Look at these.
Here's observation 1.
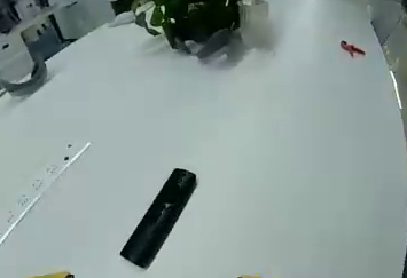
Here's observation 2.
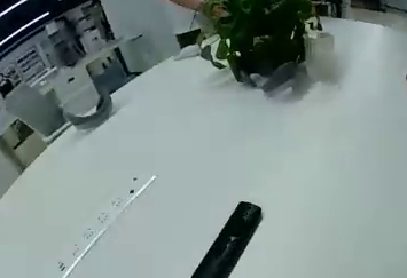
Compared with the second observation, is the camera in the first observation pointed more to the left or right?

Right.

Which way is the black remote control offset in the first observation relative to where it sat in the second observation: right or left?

Left.

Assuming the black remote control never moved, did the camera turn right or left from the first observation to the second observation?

Left.

